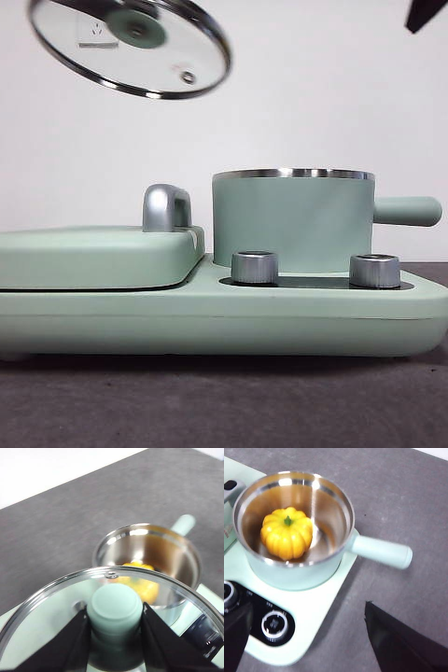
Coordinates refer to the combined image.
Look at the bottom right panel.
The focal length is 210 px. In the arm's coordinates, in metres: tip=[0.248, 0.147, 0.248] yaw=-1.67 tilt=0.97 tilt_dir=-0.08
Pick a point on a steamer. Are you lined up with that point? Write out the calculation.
Steamer: at (306, 575)
Where the gripper would land if lowered vertically: (310, 665)
Offset right in the image ≈ -0.005 m
Offset up in the image ≈ 0.086 m
Image right, in the arm's axes = (cos(yaw), sin(yaw)) = (cos(-1.67), sin(-1.67)) = (-0.099, -0.995)
Image up, in the arm's axes = (-sin(yaw), cos(yaw)) = (0.995, -0.099)
Move = offset right × image right + offset up × image up = -0.005 × (-0.099, -0.995) + 0.086 × (0.995, -0.099) = (0.086, -0.004) m
Target = tip + move = (0.248, 0.147) + (0.086, -0.004) = (0.334, 0.143) m
Distance to move = √(0.086² + (-0.004)²) = 0.086 m
Lined up (within 0.02 m)? 0.086 ≥ 0.02, so no
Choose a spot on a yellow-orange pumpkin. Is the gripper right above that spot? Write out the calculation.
Yellow-orange pumpkin: at (286, 532)
Where the gripper would land if lowered vertically: (310, 665)
Offset right in the image ≈ -0.033 m
Offset up in the image ≈ 0.150 m
Image right, in the arm's axes = (cos(yaw), sin(yaw)) = (cos(-1.67), sin(-1.67)) = (-0.099, -0.995)
Image up, in the arm's axes = (-sin(yaw), cos(yaw)) = (0.995, -0.099)
Move = offset right × image right + offset up × image up = -0.033 × (-0.099, -0.995) + 0.150 × (0.995, -0.099) = (0.153, 0.018) m
Target = tip + move = (0.248, 0.147) + (0.153, 0.018) = (0.401, 0.165) m
Distance to move = √(0.153² + 0.018²) = 0.154 m
Lined up (within 0.02 m)? 0.154 ≥ 0.02, so no
